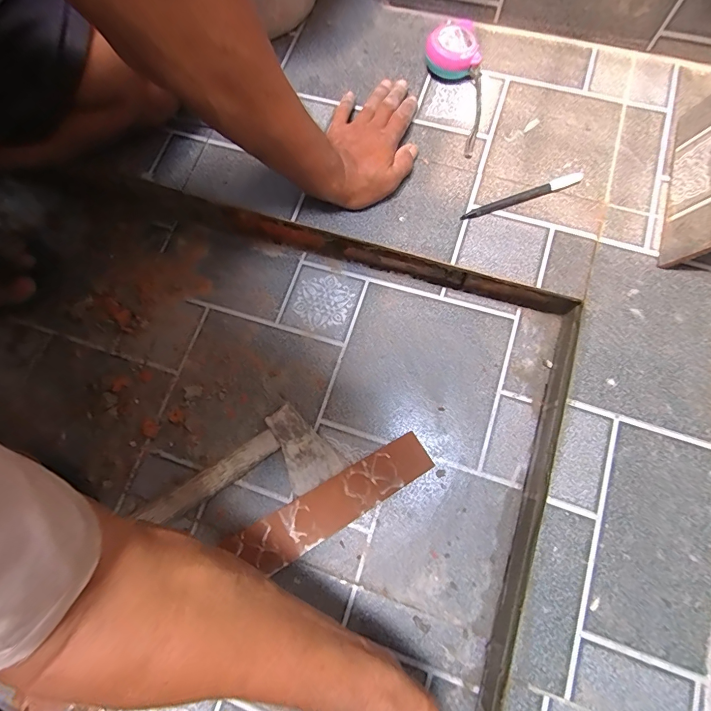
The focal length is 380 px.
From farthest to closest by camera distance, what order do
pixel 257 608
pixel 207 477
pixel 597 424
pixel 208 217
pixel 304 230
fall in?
pixel 208 217 → pixel 304 230 → pixel 207 477 → pixel 597 424 → pixel 257 608

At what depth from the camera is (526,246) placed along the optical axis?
1.443 ft

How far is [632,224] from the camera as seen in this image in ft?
1.452

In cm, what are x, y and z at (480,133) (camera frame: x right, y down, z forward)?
(15.9, -28.1, 48.4)

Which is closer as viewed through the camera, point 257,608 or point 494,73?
point 257,608

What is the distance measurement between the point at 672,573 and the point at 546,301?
303 mm

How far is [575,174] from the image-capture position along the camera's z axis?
1.498 ft

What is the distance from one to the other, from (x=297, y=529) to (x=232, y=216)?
16.42 inches

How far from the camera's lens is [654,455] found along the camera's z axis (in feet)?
1.242

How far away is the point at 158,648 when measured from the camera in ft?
0.798

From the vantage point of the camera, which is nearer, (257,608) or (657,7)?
(257,608)

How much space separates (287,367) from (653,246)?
0.455 meters

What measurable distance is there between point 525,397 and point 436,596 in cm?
24.6

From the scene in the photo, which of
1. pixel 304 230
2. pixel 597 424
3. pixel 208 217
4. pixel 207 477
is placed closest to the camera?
pixel 597 424

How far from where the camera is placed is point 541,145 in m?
0.473

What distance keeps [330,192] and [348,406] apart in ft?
0.826

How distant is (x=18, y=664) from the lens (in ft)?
0.694

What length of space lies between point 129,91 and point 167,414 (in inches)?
14.84

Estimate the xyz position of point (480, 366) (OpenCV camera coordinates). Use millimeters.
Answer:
(155, 13, 474)

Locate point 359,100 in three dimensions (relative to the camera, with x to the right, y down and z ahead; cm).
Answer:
(0.6, -33.7, 50.4)

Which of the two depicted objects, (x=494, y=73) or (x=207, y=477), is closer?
(x=207, y=477)

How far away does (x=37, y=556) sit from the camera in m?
0.190

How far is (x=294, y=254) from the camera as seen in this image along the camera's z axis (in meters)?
0.537
